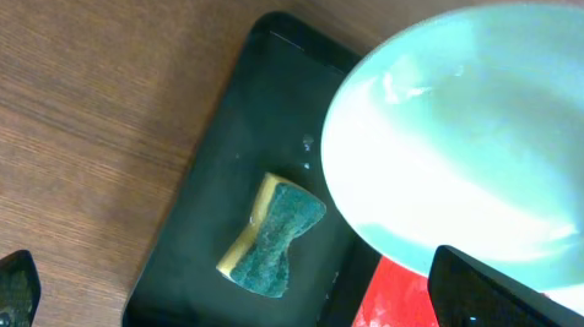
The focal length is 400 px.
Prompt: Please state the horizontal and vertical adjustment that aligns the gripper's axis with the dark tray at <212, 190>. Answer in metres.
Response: Left 0.020 m, then down 0.118 m

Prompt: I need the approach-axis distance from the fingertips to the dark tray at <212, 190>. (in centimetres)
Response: 20.4 cm

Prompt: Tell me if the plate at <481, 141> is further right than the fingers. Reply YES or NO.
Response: YES

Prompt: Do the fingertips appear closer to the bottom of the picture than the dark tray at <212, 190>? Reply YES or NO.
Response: YES

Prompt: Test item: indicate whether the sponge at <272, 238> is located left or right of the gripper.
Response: Right

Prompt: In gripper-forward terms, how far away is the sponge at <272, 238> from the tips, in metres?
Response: 0.180 m

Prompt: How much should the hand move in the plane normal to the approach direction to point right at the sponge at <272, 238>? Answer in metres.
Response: Right 0.029 m, then down 0.148 m

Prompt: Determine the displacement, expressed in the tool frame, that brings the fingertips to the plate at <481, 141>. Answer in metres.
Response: Right 0.144 m, then down 0.036 m, then forward 0.135 m

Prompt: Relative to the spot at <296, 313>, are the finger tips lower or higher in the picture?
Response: Higher

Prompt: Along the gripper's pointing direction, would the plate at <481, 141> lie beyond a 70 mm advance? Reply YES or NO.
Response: YES

